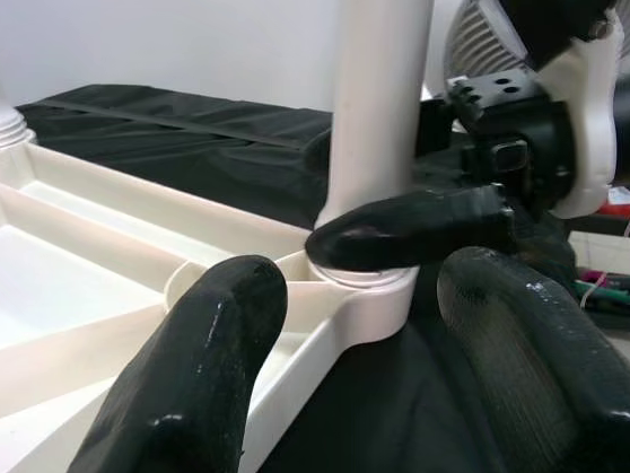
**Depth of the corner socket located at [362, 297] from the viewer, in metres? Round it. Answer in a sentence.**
Measured from the camera, the corner socket located at [362, 297] is 0.20 metres away.

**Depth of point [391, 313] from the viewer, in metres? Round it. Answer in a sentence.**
Measured from the camera, point [391, 313] is 0.21 metres away.

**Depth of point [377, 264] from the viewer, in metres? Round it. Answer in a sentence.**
Measured from the camera, point [377, 264] is 0.16 metres away.

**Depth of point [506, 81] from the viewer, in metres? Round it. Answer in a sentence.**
Measured from the camera, point [506, 81] is 0.19 metres away.

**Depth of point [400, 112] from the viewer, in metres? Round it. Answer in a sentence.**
Measured from the camera, point [400, 112] is 0.17 metres away.

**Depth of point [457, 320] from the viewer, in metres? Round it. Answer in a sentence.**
Measured from the camera, point [457, 320] is 0.09 metres away.

